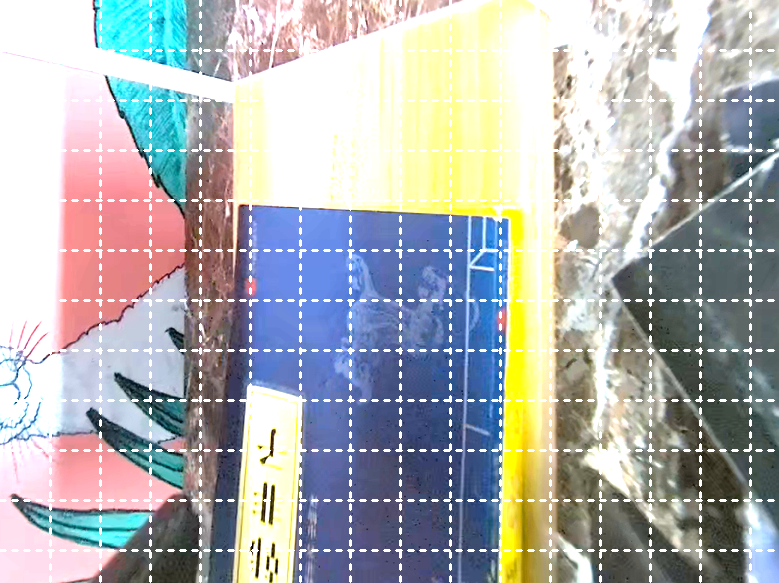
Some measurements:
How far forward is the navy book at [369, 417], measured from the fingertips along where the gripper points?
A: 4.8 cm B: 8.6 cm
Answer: B
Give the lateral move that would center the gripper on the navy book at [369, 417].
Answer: 0.9 cm to the left
